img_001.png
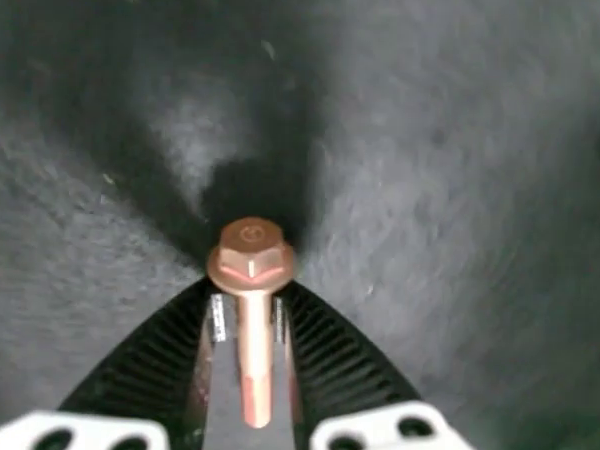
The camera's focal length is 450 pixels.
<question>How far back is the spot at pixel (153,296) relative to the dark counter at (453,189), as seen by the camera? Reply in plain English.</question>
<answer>Approximately 2.7 cm.</answer>
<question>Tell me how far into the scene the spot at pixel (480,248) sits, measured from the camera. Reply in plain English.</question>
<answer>11.7 cm.</answer>
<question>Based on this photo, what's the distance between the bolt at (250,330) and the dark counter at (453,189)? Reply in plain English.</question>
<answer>They're about 6.2 cm apart.</answer>
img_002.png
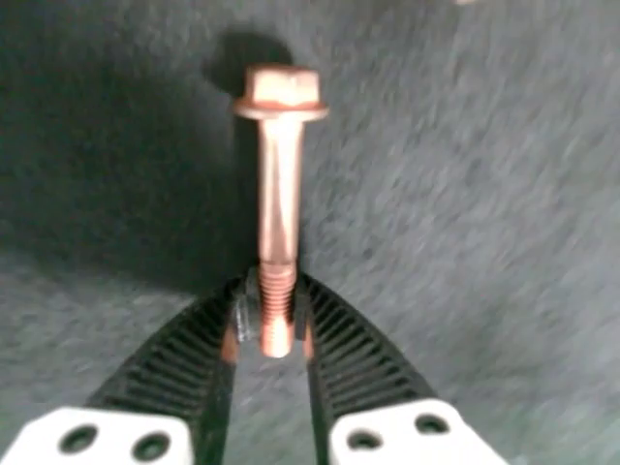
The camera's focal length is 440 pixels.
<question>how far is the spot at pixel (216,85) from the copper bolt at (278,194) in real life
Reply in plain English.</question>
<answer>Just about 2.8 cm.</answer>
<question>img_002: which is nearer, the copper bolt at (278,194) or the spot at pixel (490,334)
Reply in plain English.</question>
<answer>Looks like the copper bolt at (278,194).</answer>
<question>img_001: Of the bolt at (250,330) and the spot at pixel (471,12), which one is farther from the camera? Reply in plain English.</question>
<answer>The bolt at (250,330) is deeper.</answer>
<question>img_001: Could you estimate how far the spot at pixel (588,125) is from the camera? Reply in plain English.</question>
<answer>About 9.7 cm.</answer>
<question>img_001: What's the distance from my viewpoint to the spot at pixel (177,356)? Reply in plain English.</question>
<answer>It's roughly 9.4 cm from the lens.</answer>
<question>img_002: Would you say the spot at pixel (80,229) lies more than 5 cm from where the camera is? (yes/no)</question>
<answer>yes</answer>
